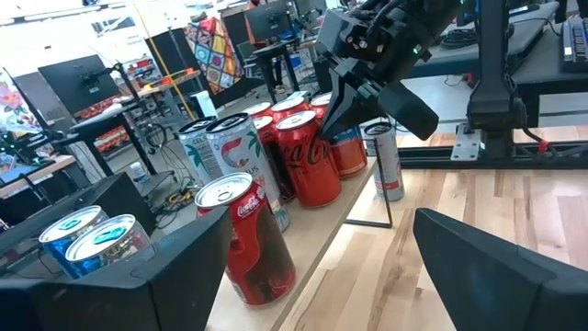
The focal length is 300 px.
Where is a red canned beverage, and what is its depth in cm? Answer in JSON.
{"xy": [260, 270], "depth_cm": 27.0}
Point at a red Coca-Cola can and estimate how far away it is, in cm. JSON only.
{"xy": [305, 150], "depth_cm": 37.0}
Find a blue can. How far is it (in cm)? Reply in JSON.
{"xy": [117, 238], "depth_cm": 22.2}
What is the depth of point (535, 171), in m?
0.56
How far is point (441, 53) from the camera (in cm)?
94.5
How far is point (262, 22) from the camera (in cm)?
383.6
